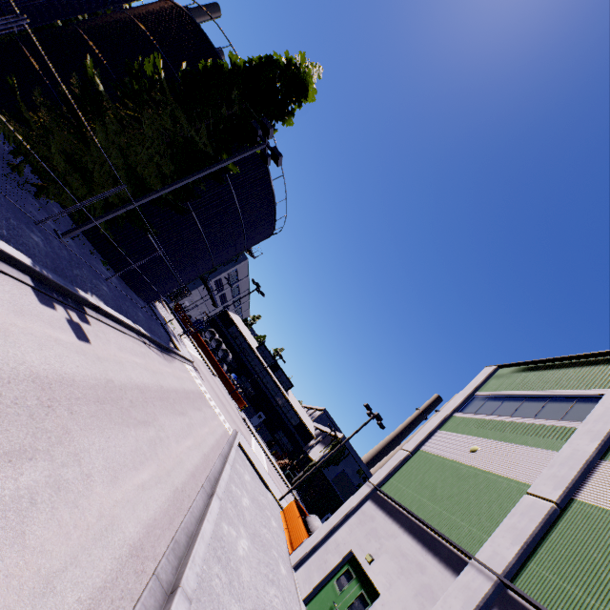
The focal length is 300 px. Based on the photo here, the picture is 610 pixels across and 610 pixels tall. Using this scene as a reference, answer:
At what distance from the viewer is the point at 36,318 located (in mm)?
6625

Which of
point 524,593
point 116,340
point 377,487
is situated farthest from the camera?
point 377,487

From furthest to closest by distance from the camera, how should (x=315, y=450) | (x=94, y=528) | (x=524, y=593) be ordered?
(x=315, y=450) > (x=524, y=593) > (x=94, y=528)

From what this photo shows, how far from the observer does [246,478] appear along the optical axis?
18859mm

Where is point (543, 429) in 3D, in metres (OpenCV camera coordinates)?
(8.76, 4.56, 11.19)

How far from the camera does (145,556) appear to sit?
5.04m

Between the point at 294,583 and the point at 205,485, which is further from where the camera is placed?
the point at 294,583

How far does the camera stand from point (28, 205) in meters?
10.9

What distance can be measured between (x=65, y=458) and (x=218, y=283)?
52396 mm

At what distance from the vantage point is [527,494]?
354 inches

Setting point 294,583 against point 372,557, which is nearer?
point 372,557

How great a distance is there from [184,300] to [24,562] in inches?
2057

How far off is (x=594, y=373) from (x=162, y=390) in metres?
17.4

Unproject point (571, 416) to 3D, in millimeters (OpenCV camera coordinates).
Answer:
(9662, 4027, 11062)

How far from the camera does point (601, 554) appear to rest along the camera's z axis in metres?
6.68

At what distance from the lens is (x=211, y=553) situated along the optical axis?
7.88 m

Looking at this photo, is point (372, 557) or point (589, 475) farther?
point (372, 557)

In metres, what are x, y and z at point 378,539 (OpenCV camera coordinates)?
(2.84, 9.03, 11.72)

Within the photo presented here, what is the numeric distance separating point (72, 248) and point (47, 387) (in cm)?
1007

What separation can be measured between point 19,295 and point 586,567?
536 inches

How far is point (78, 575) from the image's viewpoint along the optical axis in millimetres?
3674

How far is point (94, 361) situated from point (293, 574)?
1218 centimetres

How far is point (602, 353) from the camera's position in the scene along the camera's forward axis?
41.1ft
